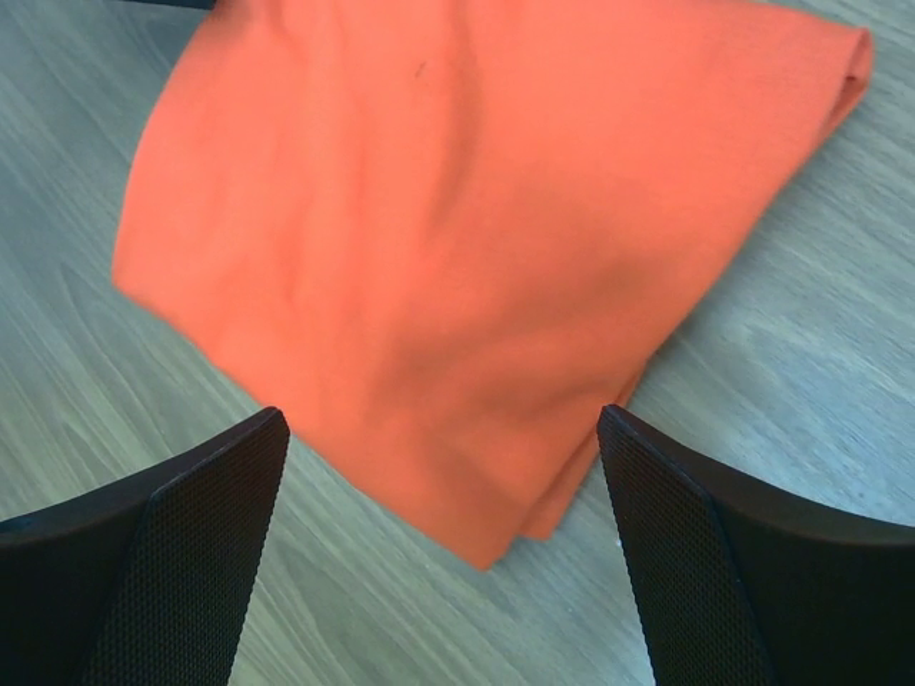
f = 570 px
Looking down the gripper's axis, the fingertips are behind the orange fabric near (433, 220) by 9.0 centimetres.
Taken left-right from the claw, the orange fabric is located 0.4 centimetres left.
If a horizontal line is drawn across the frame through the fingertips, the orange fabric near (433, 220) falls above it.
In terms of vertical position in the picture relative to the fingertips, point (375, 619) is further down.
